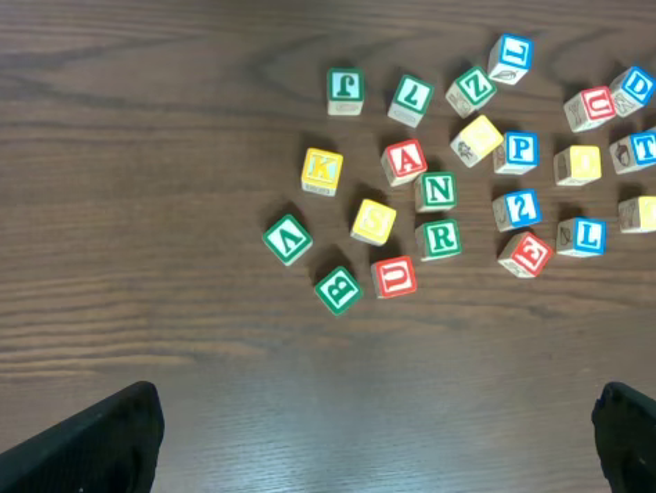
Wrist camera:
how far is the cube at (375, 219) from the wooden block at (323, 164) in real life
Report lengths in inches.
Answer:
2.5 in
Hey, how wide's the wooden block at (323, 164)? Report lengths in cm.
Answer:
2.9 cm
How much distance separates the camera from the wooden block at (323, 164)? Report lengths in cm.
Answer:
37.7 cm
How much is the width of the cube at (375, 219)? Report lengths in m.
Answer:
0.031 m
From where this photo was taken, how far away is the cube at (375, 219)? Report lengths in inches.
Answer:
14.9 in
